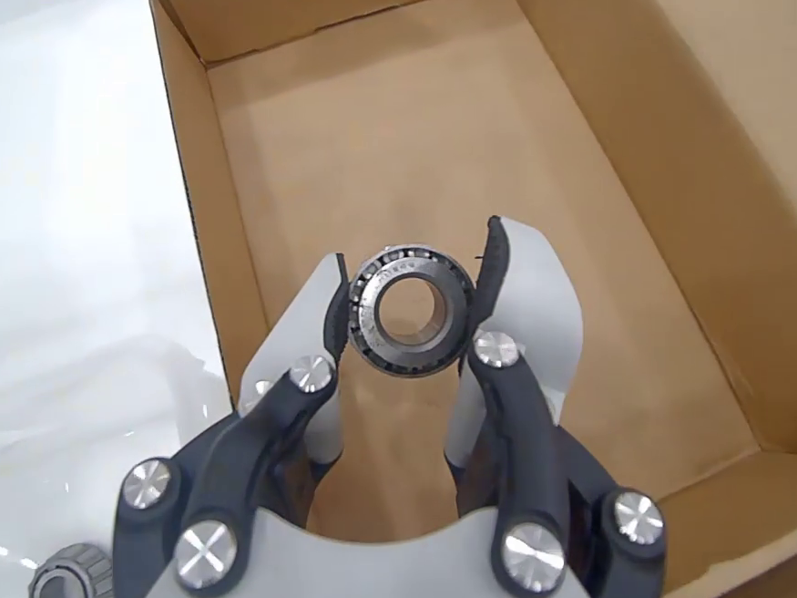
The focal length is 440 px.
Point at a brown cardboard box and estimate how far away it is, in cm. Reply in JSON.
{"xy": [409, 64], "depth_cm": 25.5}
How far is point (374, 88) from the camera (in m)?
0.25
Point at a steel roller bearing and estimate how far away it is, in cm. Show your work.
Position in the image: (437, 345)
Opposite edges: (409, 376), (414, 246)
Size in pixels = √((414 - 409)² + (376 - 246)²) = 130 px
True size ≈ 3.5 cm
Depth = focal length × true size / size in pixels = 440 × 3.5 / 130 = 11.8 cm
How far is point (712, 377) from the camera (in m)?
0.19
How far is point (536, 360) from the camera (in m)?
0.09
